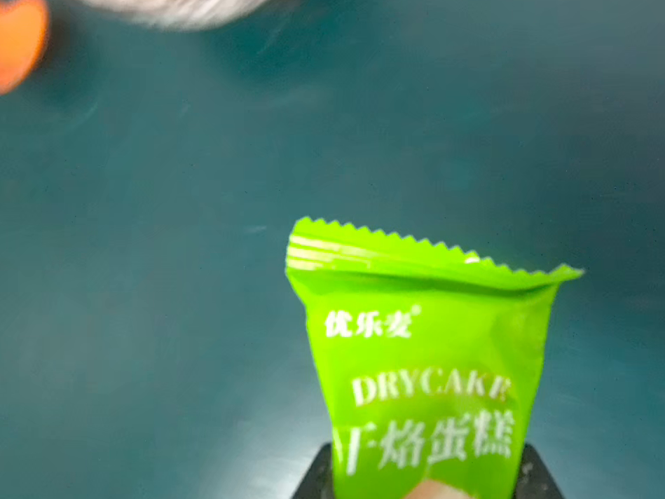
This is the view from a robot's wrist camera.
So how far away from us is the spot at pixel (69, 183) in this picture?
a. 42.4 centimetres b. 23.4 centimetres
b.
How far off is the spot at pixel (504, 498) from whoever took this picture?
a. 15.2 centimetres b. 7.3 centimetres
b.
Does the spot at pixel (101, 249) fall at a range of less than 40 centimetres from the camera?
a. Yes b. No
a.
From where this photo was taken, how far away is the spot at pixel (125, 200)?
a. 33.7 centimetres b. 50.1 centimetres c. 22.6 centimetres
c.
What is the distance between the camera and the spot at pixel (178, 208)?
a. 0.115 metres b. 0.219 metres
b.
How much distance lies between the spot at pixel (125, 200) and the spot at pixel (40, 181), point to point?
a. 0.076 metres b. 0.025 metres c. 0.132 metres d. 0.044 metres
d.
